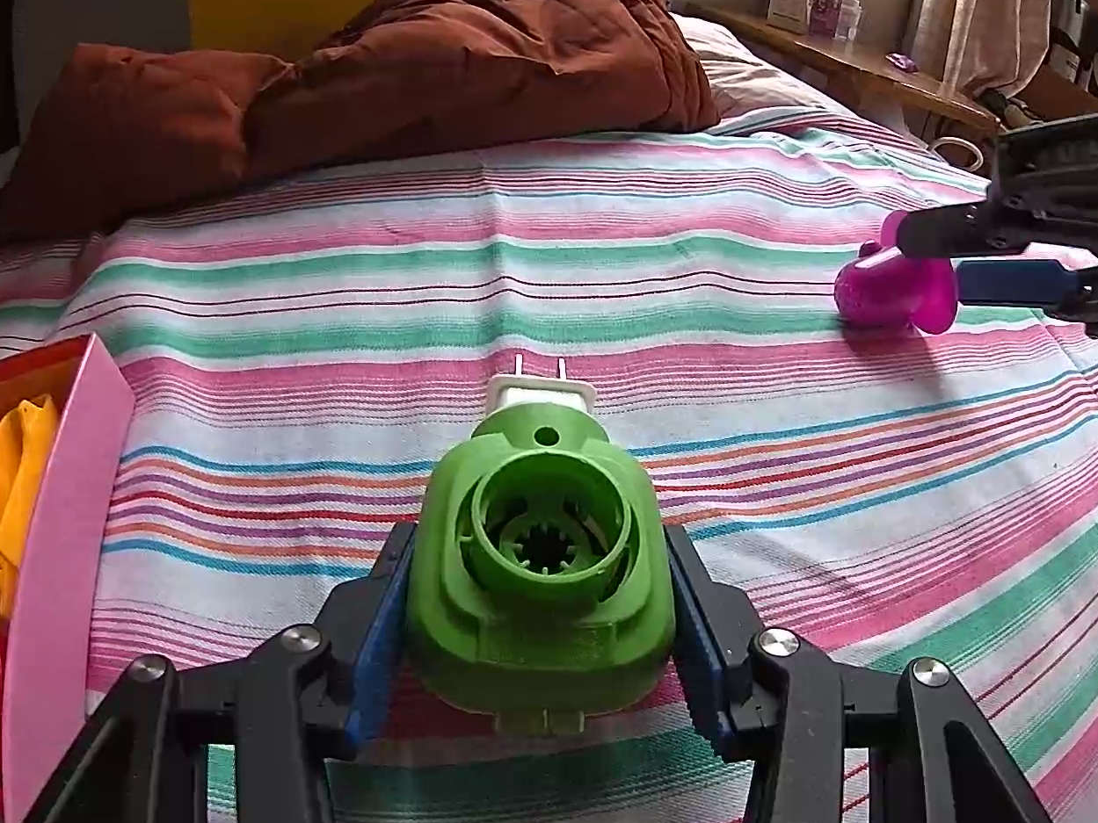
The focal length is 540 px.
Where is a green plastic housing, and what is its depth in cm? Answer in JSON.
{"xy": [539, 615], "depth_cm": 8.2}
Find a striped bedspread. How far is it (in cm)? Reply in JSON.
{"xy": [963, 495], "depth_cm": 14.3}
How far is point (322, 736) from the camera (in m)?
0.059
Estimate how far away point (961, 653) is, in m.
0.104
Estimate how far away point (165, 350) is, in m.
0.159
